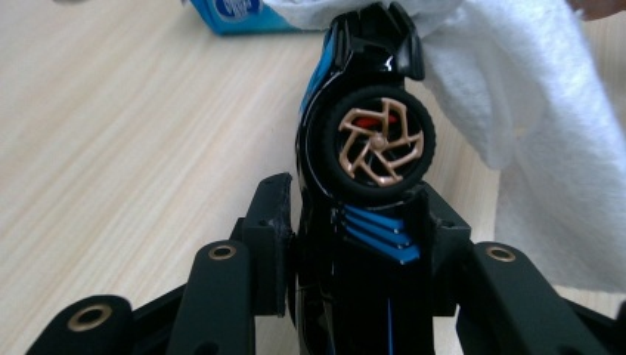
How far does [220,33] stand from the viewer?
10.37 inches

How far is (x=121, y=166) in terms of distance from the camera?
20.9cm

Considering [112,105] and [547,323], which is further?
[112,105]

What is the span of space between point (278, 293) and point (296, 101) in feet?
0.57

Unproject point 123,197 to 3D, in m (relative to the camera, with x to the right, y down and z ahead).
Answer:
(-0.118, 0.012, 0.197)

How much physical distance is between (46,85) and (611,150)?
33.9 centimetres

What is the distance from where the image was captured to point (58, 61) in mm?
262

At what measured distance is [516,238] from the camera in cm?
11.4

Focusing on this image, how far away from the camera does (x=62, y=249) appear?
0.599 feet

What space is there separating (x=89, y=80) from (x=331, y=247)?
0.27m

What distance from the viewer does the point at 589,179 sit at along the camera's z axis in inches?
3.51

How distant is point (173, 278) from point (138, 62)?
0.18 m

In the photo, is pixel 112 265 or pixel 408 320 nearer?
pixel 408 320

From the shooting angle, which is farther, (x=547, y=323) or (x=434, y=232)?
(x=434, y=232)

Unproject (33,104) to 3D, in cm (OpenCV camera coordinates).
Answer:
(-21.1, -5.5, 24.0)

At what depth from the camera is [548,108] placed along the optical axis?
0.09 m

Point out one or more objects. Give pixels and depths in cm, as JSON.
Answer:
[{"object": "toy car", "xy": [365, 148], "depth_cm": 7.2}]

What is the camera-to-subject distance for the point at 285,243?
81mm
